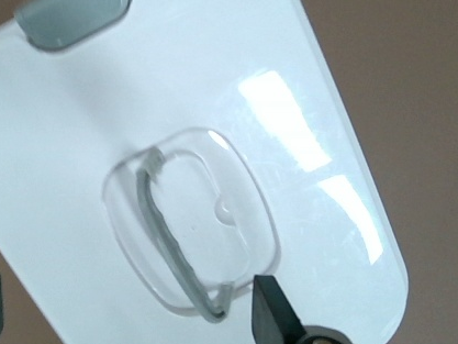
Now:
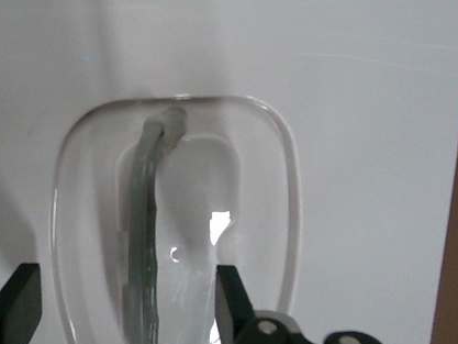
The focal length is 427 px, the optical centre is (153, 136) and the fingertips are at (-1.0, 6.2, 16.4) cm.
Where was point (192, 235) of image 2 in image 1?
[199, 214]
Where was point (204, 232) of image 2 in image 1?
[205, 209]
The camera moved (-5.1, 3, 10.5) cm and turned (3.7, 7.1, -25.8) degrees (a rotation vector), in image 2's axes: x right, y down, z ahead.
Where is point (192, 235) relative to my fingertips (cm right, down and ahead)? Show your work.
Same point in image 1: (199, 214)
Lens distortion: small
Corrected for the turn = (199, 214) rotated by (-3.7, -7.1, 25.8) degrees = (103, 243)
Disparity in x = 103 - 192 = -89 px
Pixels from centre = 103 - 153 = -50 px
Depth = (focal length * move right - pixels from centre * move ahead) / disparity = (427 * (-5.1) - (-50) * 10.5) / (-89) = (-2177.7 - (-525)) / (-89) = -1652.7 / (-89) = 18.6 cm
Right of the camera = (x - centre x) * depth / focal length = (192 - 153) * 18.6 / 427 = 1.7 cm
Down from the camera = (y - centre y) * depth / focal length = (235 - 136) * 18.6 / 427 = 4.3 cm
Offset = (right, down, depth) - fingertips = (1.7, 4.3, 18.6) - (-1.0, 6.2, 16.4) = (2.7, -1.9, 2.2) cm
Between the fingers? no
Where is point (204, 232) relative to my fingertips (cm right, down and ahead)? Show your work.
Same point in image 1: (205, 209)
Lens distortion: small
Corrected for the turn = (205, 209) rotated by (-3.7, -7.1, 25.8) degrees = (110, 240)
Disparity in x = 110 - 204 = -94 px
Pixels from centre = 110 - 153 = -43 px
Depth = (focal length * move right - pixels from centre * move ahead) / disparity = (427 * (-5.1) - (-43) * 10.5) / (-94) = (-2177.7 - (-451.5)) / (-94) = -1726.2 / (-94) = 18.4 cm
Right of the camera = (x - centre x) * depth / focal length = (204 - 153) * 18.4 / 427 = 2.2 cm
Down from the camera = (y - centre y) * depth / focal length = (232 - 136) * 18.4 / 427 = 4.1 cm
Offset = (right, down, depth) - fingertips = (2.2, 4.1, 18.4) - (-1.0, 6.2, 16.4) = (3.2, -2.1, 2.0) cm
Between the fingers? no
